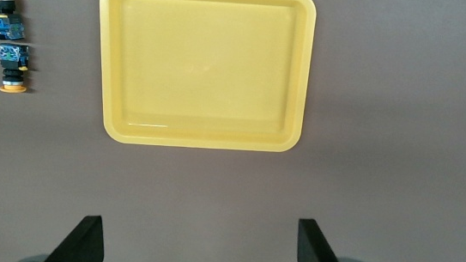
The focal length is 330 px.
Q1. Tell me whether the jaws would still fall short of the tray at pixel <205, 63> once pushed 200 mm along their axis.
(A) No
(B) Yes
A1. B

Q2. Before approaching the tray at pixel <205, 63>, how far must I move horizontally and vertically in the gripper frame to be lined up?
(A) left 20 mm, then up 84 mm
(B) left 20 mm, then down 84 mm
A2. A

